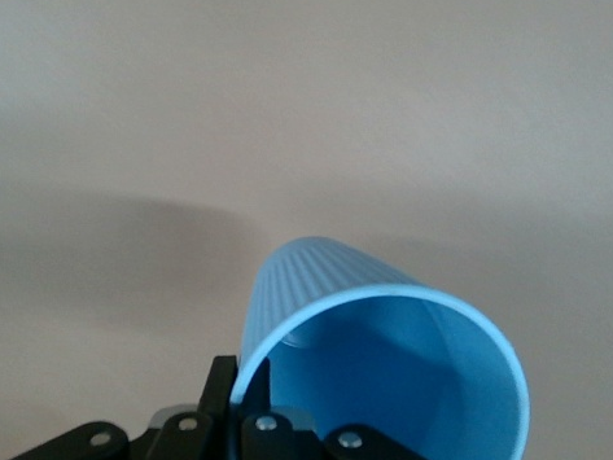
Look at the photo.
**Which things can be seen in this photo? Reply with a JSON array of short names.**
["cup", "gripper", "plain surface"]

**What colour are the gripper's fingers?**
The gripper's fingers are black.

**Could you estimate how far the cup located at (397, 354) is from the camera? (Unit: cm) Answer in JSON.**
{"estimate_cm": 22.2}

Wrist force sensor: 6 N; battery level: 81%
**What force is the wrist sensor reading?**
The wrist force sensor reads 6 N.

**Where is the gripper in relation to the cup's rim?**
The gripper is at the lower left of the cup, with one finger reaching inside the rim.

